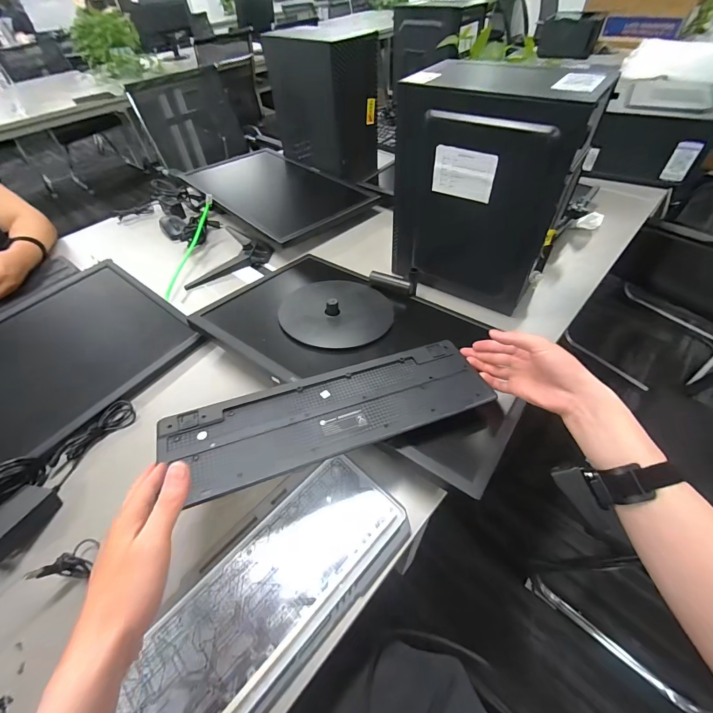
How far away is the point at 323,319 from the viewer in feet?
2.041

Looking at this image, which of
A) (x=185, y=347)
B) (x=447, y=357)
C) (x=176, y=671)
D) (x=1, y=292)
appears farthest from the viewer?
(x=1, y=292)

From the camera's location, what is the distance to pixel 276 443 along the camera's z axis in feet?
1.327

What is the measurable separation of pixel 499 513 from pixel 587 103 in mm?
1091

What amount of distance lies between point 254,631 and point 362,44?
1.177 meters

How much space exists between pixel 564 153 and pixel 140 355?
2.573ft

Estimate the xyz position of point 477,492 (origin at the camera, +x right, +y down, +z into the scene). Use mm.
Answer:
(141, 157, 399)

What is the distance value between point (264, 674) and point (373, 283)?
0.612 m

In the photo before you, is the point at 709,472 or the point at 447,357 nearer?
the point at 447,357

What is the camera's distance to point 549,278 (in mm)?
753

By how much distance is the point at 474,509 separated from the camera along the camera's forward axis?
111.6 centimetres

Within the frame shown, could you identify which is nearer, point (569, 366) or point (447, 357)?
point (569, 366)

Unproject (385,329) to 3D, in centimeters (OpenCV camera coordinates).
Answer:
(5.2, -4.8, 62.1)

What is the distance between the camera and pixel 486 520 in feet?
3.640

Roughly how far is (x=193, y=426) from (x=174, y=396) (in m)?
0.215

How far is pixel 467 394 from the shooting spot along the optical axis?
1.542 ft

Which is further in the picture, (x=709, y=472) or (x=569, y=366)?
(x=709, y=472)

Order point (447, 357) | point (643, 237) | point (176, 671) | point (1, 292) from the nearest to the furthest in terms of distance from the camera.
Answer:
point (176, 671) → point (447, 357) → point (1, 292) → point (643, 237)

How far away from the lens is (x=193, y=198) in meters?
1.046

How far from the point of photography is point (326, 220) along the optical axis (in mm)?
909

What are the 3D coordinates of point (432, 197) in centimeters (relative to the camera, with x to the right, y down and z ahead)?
(13.2, -27.8, 60.0)

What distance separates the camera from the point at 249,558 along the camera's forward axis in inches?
16.06

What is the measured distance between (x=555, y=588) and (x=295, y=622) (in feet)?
3.299
